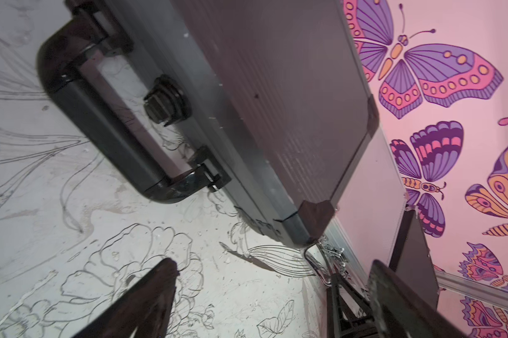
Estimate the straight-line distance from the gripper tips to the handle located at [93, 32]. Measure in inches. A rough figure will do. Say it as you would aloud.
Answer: seven inches
